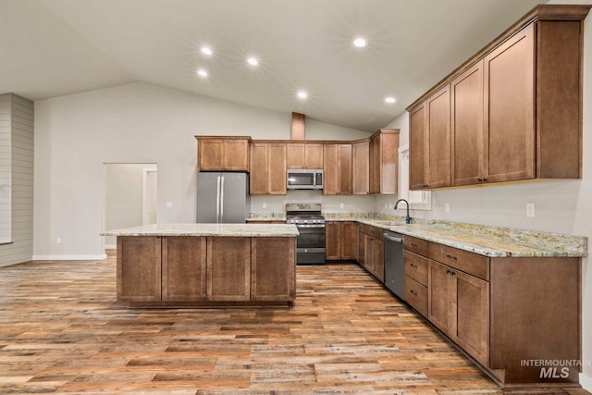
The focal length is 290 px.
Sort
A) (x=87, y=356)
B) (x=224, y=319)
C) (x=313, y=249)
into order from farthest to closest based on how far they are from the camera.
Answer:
1. (x=313, y=249)
2. (x=224, y=319)
3. (x=87, y=356)

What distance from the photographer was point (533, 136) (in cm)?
194

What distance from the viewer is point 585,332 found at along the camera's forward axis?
73.3 inches

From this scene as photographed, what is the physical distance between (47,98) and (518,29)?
7.84 meters

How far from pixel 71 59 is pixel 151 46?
1.60m

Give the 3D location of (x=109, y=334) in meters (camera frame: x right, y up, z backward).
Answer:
(-1.71, -1.25, -2.63)

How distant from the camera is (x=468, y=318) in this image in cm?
215

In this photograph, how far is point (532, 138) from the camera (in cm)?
194

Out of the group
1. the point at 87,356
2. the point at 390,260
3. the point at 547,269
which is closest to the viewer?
the point at 547,269

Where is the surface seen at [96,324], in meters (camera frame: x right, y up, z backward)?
(-1.97, -1.26, -2.85)

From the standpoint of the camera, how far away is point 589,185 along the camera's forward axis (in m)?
1.84

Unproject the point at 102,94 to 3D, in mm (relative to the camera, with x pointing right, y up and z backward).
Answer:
(-4088, 2166, -6070)

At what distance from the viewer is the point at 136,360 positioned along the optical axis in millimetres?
2211

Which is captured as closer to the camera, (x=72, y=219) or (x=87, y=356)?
(x=87, y=356)

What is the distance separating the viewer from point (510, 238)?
245 cm

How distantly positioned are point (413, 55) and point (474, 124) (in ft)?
3.63

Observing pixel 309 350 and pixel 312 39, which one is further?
pixel 312 39

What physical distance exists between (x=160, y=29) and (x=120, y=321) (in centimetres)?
355

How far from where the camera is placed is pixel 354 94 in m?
4.53

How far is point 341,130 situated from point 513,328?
4.99 m

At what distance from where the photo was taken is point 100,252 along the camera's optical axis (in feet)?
19.9

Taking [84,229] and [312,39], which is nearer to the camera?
[312,39]

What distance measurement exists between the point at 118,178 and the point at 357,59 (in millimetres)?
6738
